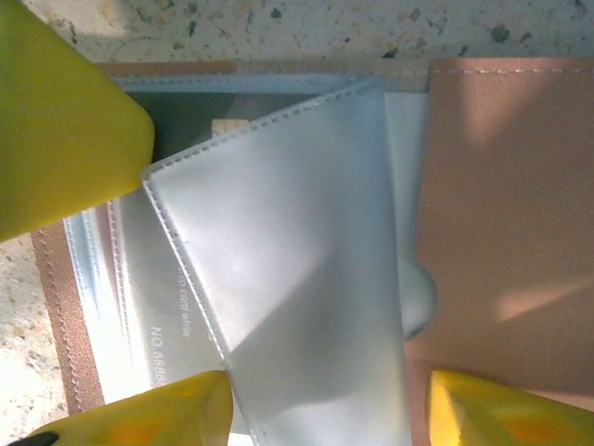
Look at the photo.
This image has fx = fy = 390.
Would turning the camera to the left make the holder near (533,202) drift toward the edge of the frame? yes
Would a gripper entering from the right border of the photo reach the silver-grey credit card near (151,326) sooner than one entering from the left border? no
